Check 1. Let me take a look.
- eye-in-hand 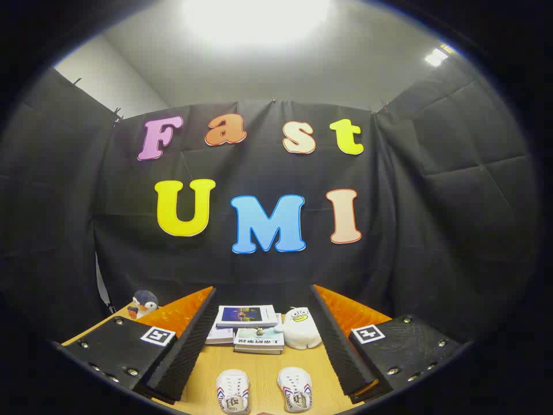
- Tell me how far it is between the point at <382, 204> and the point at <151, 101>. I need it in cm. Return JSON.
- {"estimate_cm": 266.3}
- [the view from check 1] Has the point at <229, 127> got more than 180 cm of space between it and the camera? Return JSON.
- {"estimate": false}
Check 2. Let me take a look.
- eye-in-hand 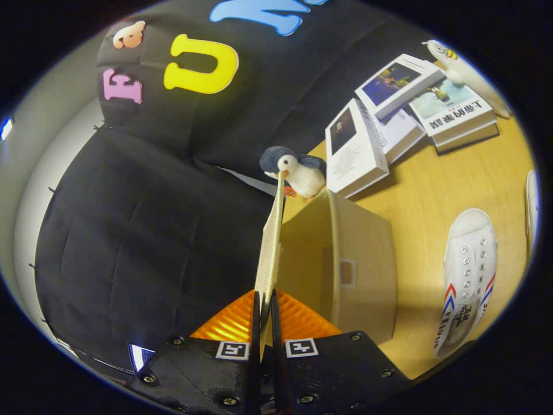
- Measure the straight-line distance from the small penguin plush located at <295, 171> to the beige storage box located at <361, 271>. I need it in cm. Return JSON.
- {"estimate_cm": 36.4}
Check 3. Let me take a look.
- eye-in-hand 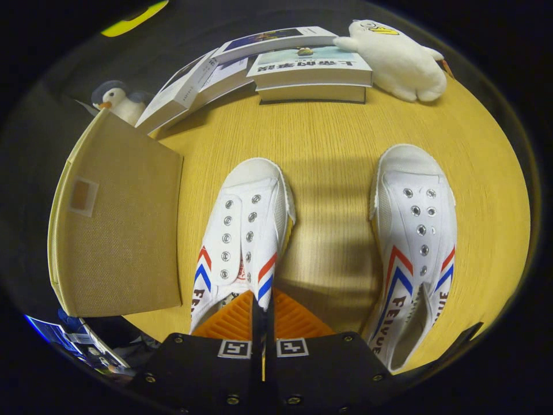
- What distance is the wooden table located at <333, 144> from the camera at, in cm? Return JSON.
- {"estimate_cm": 21.8}
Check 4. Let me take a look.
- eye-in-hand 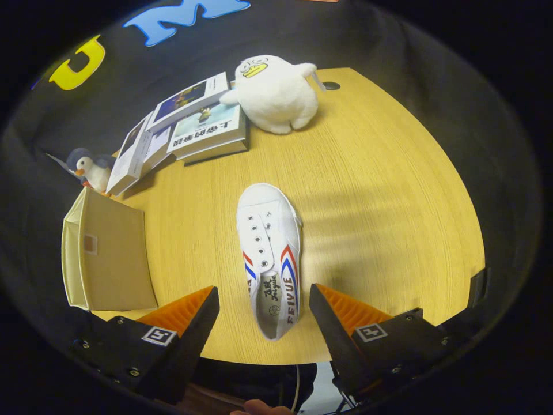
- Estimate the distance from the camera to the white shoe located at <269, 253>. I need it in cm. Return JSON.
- {"estimate_cm": 23.7}
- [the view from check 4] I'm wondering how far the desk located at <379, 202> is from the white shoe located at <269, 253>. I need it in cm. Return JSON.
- {"estimate_cm": 19.2}
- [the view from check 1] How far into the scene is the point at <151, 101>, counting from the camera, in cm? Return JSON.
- {"estimate_cm": 159.2}
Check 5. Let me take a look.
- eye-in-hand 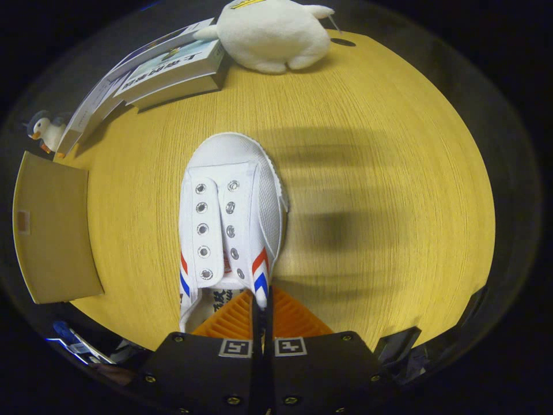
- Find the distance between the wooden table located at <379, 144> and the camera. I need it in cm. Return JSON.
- {"estimate_cm": 17.6}
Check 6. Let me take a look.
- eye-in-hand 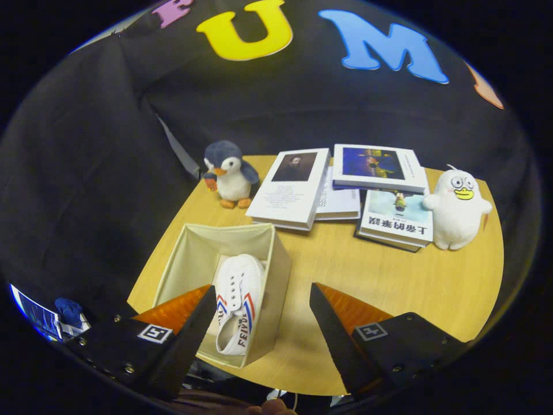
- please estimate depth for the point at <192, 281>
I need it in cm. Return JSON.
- {"estimate_cm": 35.3}
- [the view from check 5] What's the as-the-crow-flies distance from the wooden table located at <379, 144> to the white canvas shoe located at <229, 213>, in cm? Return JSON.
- {"estimate_cm": 17.6}
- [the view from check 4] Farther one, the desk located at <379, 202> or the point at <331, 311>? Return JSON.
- {"estimate": "desk located at <379, 202>"}
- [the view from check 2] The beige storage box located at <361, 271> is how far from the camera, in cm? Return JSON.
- {"estimate_cm": 21.2}
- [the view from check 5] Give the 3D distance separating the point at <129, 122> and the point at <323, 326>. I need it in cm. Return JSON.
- {"estimate_cm": 40.8}
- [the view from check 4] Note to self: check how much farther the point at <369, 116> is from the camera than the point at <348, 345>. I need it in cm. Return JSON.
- {"estimate_cm": 26.8}
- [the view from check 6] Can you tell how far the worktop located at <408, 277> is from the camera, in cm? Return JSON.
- {"estimate_cm": 31.6}
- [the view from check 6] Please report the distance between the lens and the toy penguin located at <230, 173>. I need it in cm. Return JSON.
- {"estimate_cm": 49.1}
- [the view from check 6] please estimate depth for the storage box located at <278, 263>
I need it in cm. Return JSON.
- {"estimate_cm": 30.3}
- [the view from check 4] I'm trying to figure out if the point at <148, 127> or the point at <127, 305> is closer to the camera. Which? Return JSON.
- {"estimate": "point at <127, 305>"}
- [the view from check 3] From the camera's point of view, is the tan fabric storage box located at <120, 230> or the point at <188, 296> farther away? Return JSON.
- {"estimate": "point at <188, 296>"}
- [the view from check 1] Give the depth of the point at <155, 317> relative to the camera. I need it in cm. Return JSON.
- {"estimate_cm": 7.8}
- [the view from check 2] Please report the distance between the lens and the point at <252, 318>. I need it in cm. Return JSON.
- {"estimate_cm": 9.3}
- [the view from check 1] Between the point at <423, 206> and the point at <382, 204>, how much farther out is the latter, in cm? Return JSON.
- {"estimate_cm": 20.0}
